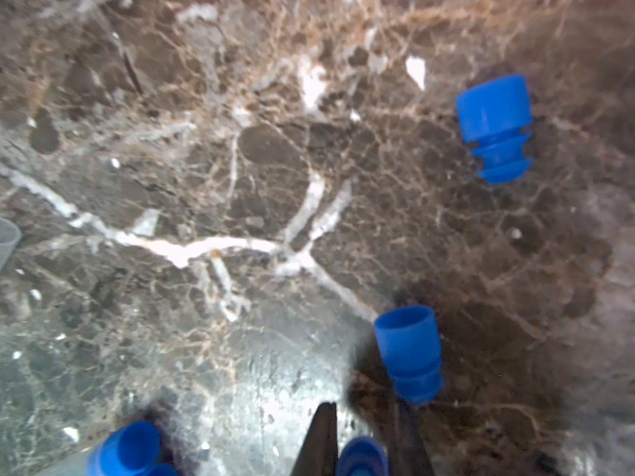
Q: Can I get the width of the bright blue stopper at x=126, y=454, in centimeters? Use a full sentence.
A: The bright blue stopper at x=126, y=454 has a width of 1.5 centimeters.
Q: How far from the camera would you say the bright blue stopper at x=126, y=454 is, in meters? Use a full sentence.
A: The z-distance from the camera to the bright blue stopper at x=126, y=454 is 0.115 meters.
